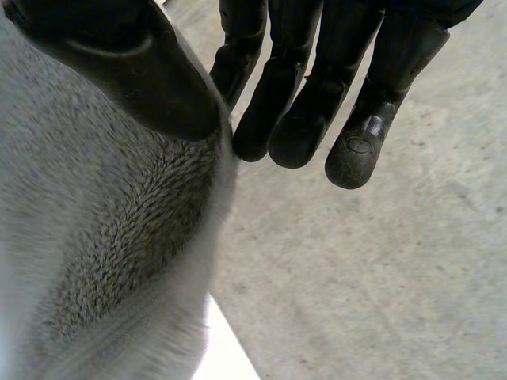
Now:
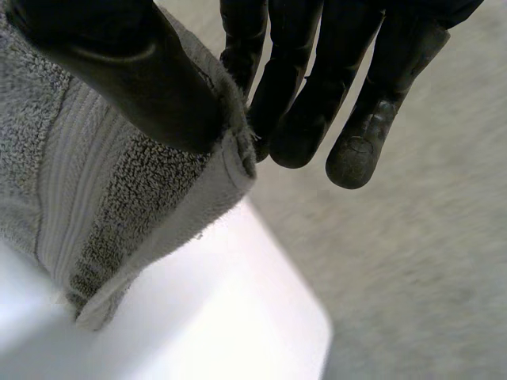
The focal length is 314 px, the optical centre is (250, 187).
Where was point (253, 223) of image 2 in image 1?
[244, 368]
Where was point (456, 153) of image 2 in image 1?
[447, 308]
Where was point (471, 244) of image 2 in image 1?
out of view
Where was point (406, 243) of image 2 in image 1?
out of view
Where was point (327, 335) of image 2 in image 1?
out of view
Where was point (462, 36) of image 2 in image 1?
[438, 200]
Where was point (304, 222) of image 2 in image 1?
[297, 368]
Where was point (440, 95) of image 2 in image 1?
[426, 250]
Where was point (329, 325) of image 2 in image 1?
out of view
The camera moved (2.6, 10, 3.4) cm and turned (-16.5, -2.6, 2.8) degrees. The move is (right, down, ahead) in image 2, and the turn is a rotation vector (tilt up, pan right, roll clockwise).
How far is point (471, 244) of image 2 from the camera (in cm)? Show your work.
Match in image 1: out of view, so can't triangulate
Depth by eye ≈ 58.4 cm
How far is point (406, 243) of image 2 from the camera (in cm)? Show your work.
Match in image 1: out of view, so can't triangulate
Depth by eye ≈ 62.9 cm
